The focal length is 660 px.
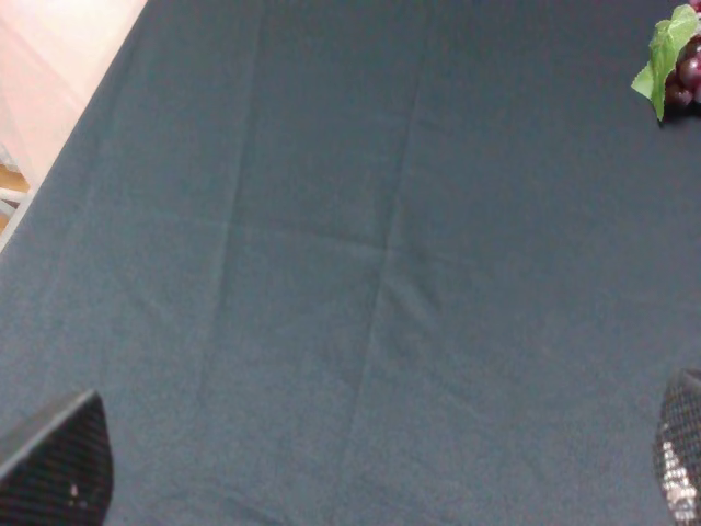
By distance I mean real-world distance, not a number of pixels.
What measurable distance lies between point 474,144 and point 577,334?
0.498 ft

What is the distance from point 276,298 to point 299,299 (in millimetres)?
13

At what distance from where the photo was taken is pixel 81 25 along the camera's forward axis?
0.564 meters

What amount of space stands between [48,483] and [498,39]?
49.2 cm

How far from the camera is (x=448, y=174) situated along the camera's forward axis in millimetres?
445

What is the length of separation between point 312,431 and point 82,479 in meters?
0.245

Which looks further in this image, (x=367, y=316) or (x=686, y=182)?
(x=686, y=182)

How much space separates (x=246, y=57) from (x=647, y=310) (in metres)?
0.325

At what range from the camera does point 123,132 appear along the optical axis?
1.468 feet

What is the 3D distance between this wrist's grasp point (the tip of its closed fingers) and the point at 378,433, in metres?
0.233

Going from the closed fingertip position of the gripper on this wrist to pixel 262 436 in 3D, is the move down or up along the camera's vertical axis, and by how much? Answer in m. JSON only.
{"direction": "down", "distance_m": 0.058}

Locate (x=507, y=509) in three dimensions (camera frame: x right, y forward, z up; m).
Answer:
(0.075, 0.333, -0.120)

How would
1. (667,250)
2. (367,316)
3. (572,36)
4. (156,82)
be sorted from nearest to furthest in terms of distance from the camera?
(367,316) < (667,250) < (156,82) < (572,36)

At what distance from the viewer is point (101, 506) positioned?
115mm

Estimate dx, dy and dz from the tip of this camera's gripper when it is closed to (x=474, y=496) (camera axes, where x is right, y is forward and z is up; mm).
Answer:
(56, 211, -85)

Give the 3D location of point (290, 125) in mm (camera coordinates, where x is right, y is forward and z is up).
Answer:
(-46, 460, 98)

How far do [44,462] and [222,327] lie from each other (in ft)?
0.910

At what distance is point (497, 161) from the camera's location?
45.3cm

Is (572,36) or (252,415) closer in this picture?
(252,415)

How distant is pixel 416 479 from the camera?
1.109 feet

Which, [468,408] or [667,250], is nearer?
[468,408]

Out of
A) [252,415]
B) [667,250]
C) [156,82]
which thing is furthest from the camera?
[156,82]

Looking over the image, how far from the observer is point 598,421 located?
1.179ft

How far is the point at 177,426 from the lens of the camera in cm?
34.5

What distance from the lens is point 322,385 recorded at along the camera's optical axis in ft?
1.186

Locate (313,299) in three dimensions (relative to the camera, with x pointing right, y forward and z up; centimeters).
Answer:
(-2.5, 38.9, -1.9)

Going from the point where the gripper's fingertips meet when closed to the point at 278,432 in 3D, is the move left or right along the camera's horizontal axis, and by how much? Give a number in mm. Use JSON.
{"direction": "left", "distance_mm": 44}
